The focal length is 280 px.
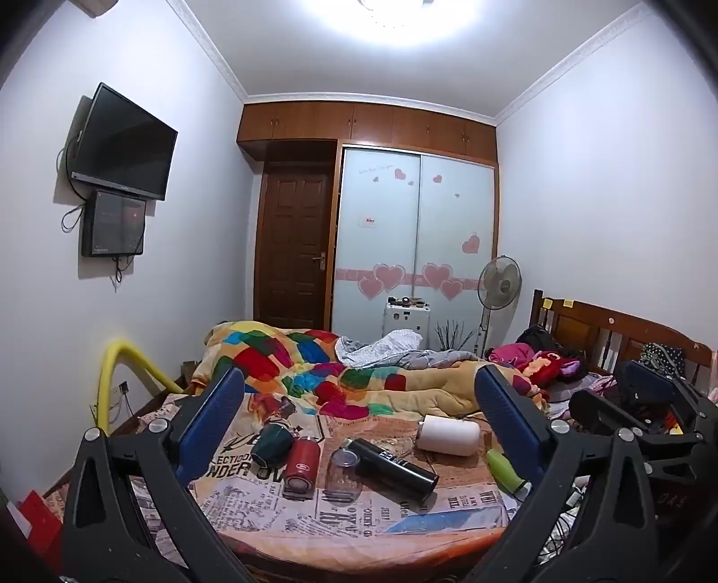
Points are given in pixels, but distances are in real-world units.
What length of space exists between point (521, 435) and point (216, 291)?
2616 millimetres

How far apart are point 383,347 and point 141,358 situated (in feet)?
4.40

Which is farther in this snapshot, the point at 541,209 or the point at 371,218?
the point at 371,218

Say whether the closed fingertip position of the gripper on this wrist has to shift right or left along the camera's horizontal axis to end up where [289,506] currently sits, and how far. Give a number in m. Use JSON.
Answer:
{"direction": "left", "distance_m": 0.127}

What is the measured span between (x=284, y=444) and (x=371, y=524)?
245 mm

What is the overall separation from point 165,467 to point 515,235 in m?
2.56

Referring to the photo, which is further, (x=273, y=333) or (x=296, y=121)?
(x=296, y=121)

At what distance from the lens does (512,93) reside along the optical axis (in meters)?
1.68

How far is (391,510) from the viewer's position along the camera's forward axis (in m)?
0.38

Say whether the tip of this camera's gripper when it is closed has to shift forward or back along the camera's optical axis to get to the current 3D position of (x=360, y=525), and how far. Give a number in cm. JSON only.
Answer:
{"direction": "forward", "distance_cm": 21.4}

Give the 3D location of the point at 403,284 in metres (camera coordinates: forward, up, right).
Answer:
(2.486, 0.041, 0.396)

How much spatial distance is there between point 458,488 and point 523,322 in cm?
188.4

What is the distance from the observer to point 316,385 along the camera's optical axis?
1.03 meters

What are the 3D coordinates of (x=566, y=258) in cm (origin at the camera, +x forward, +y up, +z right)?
(141.6, 20.4, 134.9)

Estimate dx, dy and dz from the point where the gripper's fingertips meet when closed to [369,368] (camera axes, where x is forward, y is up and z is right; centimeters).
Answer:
(101.9, -30.5, 4.1)

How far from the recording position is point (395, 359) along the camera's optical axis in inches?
44.98

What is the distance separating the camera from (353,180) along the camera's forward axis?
237.8 cm

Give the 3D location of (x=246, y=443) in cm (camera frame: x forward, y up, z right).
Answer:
(54.7, -36.9, -27.2)

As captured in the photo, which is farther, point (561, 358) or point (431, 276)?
point (431, 276)

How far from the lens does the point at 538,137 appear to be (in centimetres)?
159.0

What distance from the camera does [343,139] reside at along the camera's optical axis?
7.494 feet

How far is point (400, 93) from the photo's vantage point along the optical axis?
210.7cm

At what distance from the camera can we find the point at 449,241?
2.44 m

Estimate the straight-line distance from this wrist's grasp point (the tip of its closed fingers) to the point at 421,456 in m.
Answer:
0.55

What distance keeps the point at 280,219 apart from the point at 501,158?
2.48 m

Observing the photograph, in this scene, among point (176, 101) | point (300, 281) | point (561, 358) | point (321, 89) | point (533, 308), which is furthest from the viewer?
point (300, 281)

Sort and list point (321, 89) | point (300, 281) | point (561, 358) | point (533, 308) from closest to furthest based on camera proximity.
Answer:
point (561, 358) → point (533, 308) → point (321, 89) → point (300, 281)
